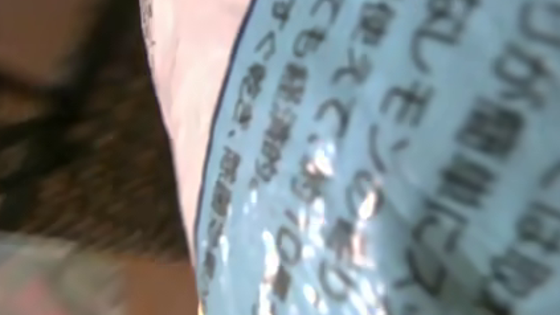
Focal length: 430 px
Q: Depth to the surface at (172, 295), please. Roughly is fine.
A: about 710 mm
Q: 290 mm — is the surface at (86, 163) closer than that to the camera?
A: no
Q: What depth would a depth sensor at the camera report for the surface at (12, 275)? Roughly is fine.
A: about 1012 mm
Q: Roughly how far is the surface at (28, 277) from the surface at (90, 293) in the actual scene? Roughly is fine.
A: about 137 mm
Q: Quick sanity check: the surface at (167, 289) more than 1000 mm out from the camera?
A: no
